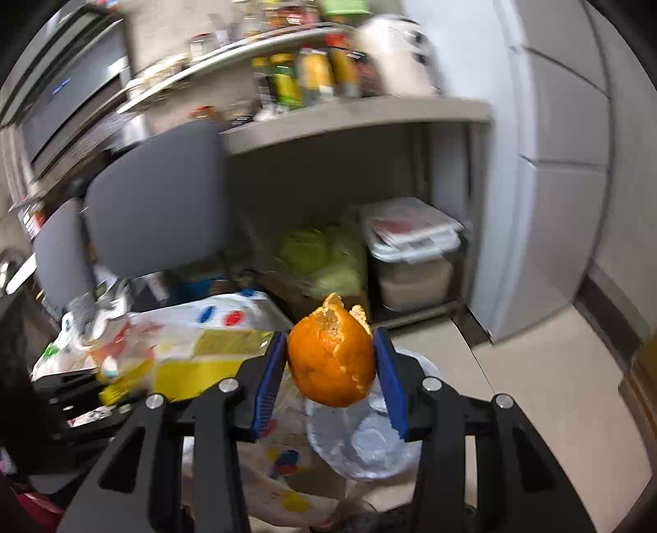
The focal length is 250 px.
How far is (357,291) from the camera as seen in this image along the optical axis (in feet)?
2.40

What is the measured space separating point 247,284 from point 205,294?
8.50 inches

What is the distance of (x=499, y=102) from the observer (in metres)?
0.38

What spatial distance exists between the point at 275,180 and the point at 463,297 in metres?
0.80

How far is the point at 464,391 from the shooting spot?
24.44 inches

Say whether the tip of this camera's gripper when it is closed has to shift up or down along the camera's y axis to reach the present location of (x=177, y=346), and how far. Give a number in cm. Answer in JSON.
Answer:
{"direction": "down", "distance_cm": 8.1}

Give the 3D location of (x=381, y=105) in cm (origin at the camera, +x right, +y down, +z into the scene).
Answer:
(11.0, -34.7, 42.0)

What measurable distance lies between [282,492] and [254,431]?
294 millimetres

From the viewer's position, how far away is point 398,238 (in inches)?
26.16

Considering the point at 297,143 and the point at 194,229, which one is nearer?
the point at 194,229

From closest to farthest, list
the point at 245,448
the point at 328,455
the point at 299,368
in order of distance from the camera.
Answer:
1. the point at 299,368
2. the point at 245,448
3. the point at 328,455

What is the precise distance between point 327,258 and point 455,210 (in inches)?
18.61

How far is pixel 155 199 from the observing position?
391 millimetres

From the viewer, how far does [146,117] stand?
0.65 metres

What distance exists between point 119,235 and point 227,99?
0.61 metres

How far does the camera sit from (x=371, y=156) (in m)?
0.87

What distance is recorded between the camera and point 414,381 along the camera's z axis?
82 mm

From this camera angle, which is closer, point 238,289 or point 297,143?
point 238,289

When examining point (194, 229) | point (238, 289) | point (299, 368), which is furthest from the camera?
point (238, 289)

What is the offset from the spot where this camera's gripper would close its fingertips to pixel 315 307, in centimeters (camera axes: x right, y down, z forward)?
(-3.8, 5.5, 62.0)

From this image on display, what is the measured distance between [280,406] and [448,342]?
649 millimetres

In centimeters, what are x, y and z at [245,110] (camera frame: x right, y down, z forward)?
(-27.2, -54.9, 67.5)

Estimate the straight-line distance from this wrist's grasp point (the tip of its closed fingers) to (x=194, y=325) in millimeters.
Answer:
368

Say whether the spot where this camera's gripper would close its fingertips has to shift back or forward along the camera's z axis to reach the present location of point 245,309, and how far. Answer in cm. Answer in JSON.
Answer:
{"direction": "forward", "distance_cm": 29.4}

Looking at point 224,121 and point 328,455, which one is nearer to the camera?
point 328,455

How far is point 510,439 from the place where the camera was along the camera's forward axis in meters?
0.05

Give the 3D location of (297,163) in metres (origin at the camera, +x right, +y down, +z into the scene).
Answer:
(-0.112, -0.419, 0.865)
